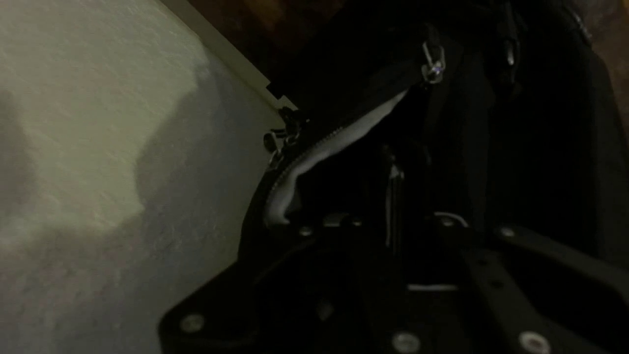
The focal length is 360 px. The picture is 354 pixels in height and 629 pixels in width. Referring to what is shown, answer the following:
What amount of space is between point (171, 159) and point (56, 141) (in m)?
0.061

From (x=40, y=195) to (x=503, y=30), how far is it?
8.95 inches

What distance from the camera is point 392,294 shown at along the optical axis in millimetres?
83

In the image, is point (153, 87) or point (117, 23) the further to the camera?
point (117, 23)

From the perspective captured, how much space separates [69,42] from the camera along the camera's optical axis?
0.673ft

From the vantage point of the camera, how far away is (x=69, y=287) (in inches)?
4.64

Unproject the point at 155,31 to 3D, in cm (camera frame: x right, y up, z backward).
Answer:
(-13.9, 12.6, -31.0)

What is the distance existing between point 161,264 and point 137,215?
0.026 m

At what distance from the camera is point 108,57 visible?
0.741ft

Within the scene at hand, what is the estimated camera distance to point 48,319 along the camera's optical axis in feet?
0.352

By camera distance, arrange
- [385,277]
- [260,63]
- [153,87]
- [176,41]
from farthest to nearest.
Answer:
[260,63] → [176,41] → [153,87] → [385,277]

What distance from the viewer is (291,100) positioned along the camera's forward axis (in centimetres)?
42.2

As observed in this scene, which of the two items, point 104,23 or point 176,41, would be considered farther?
point 176,41

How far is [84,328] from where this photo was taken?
113 millimetres

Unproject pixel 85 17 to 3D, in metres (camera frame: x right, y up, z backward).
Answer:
(-0.151, 0.105, -0.236)

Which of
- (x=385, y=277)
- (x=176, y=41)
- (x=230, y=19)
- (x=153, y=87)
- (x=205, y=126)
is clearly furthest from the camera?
(x=230, y=19)

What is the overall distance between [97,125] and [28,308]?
0.099 metres

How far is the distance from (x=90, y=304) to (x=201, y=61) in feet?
0.919

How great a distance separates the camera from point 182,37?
1.168ft

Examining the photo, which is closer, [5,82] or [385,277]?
[385,277]

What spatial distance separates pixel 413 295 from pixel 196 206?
0.140m

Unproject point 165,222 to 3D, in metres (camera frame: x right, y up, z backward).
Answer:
(-0.071, -0.021, -0.169)

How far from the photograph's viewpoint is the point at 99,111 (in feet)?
0.605
